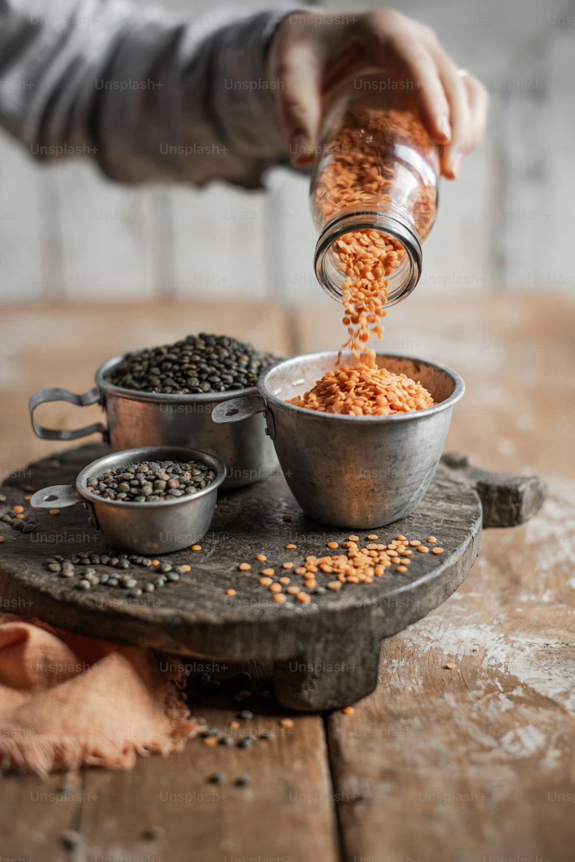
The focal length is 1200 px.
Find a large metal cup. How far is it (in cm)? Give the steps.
Pixel: (351, 445)
Edge pixels: (212, 414), (439, 457)
Size in pixels = sqrt((439 - 212)^2 + (457 - 414)^2) = 231 px
Physical size: about 10.0 cm
Distance = focal length * physical size / size in pixels = 1200 * 10.0 / 231 = 51.9 cm
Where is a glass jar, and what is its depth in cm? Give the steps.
Pixel: (374, 180)
Edge pixels: (374, 75), (387, 304)
Size in pixels = sqrt((387 - 374)^2 + (304 - 75)^2) = 229 px
Physical size: about 10.4 cm
Distance = focal length * physical size / size in pixels = 1200 * 10.4 / 229 = 54.5 cm
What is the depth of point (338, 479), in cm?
51.9
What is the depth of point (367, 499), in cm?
52.3
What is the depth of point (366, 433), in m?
0.504
